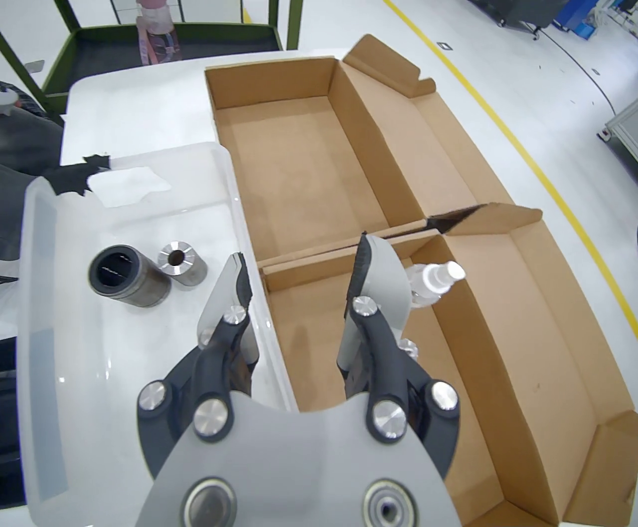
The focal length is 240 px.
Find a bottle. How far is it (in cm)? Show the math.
Pixel: (433, 284)
Opposite edges: (434, 263), (440, 298)
Size in pixels = sqrt((440 - 434)**2 + (298 - 263)**2) = 36 px
Real size ~ 3.1 cm
Distance from the camera = focal length * real size / size in pixels = 240 * 3.1 / 36 = 20.7 cm
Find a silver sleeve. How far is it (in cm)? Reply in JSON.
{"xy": [182, 262], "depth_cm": 26.5}
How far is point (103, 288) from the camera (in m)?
0.214
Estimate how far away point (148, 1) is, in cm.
52.5
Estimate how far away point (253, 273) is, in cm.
20.7
